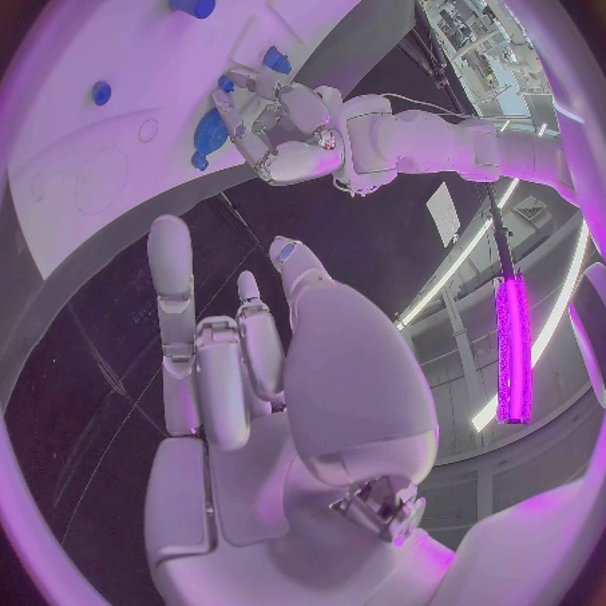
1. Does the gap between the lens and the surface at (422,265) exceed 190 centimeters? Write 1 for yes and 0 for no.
0
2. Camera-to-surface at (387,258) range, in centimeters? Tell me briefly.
100.7 centimeters or so.
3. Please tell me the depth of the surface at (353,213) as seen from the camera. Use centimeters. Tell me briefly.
About 90.3 centimeters from the camera.
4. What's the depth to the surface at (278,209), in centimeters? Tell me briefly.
Looks like 90.7 centimeters.
